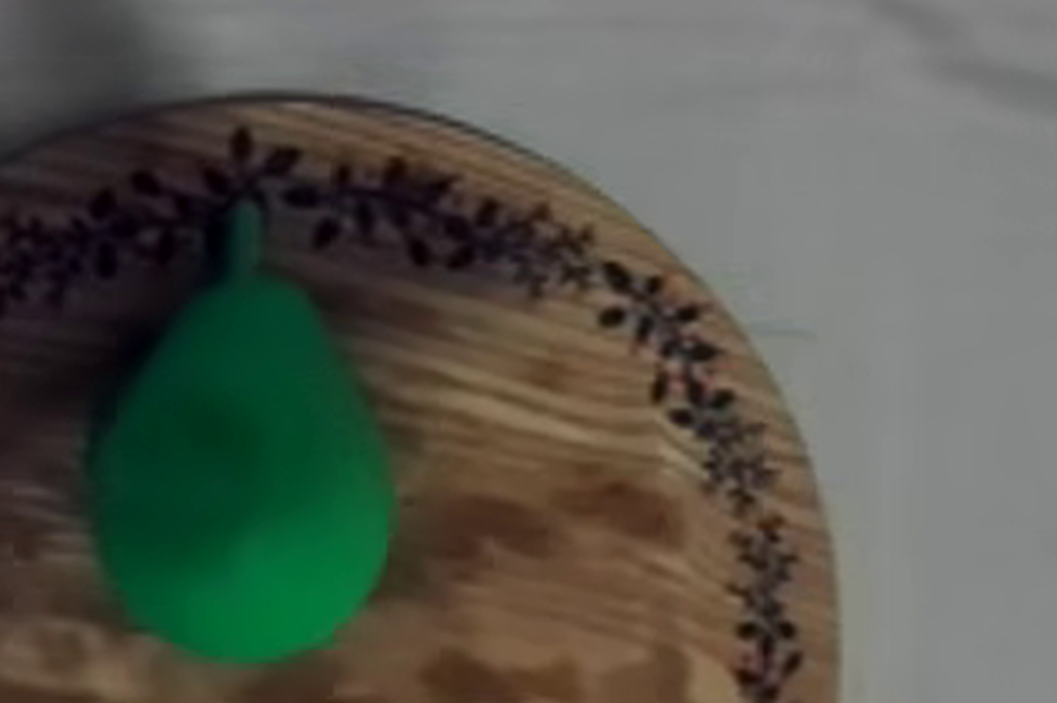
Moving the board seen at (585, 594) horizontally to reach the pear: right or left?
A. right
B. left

B.

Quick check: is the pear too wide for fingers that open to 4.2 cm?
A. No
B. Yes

B.

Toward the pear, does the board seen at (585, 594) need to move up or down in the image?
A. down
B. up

B.

